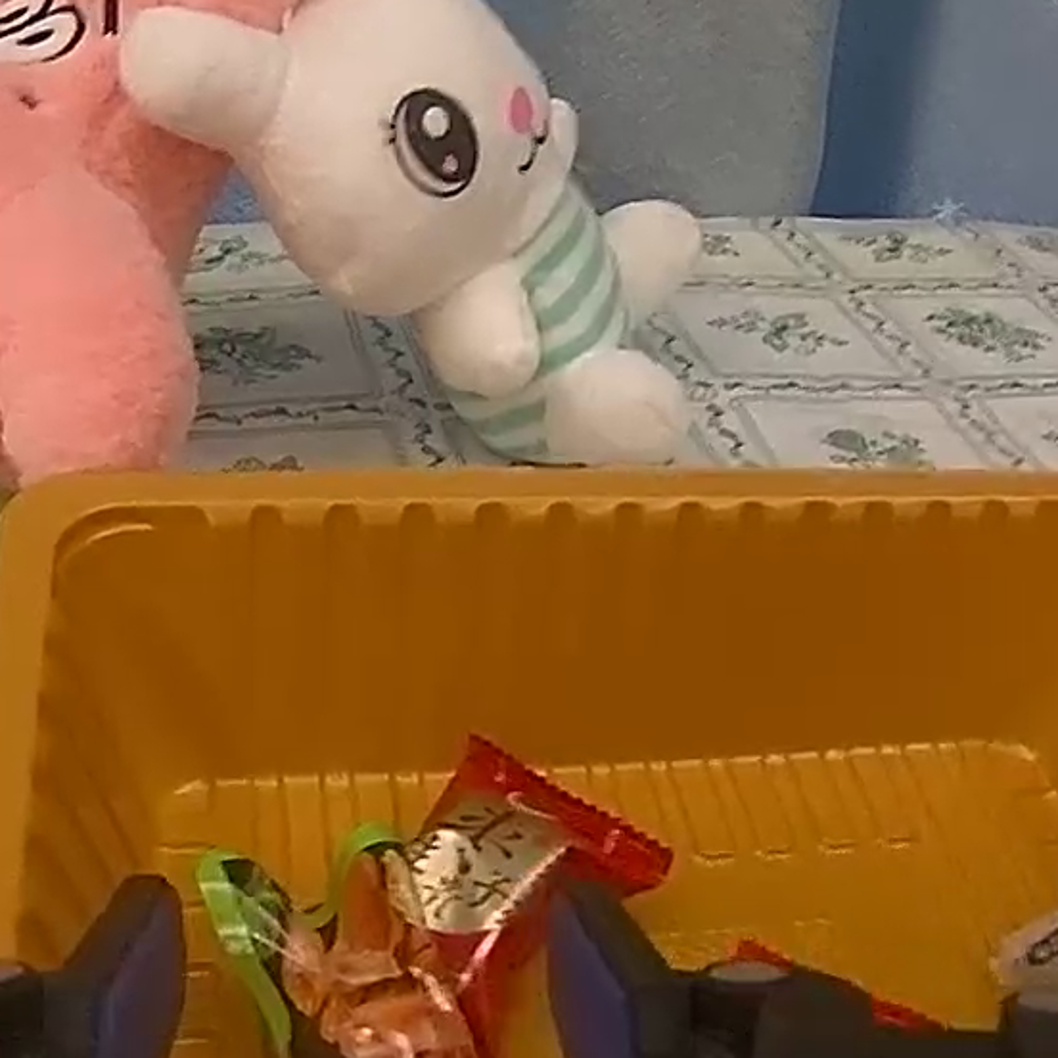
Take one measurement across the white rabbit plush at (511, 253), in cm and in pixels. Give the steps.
True span ≈ 15.9 cm
Edges: (280, 23), (689, 430)
Span in pixels = √((689 − 280)² + (430 − 23)²) = 577 px
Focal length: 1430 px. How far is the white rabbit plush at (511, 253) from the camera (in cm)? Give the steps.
Depth = focal length × true span / span in pixels = 1430 × 15.9 / 577 = 39.4 cm
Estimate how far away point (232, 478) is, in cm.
29.2
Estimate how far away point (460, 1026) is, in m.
0.23
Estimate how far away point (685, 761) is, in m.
0.32
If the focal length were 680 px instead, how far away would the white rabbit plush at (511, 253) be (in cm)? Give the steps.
Depth = focal length × true span / span in pixels = 680 × 15.9 / 577 = 18.7 cm
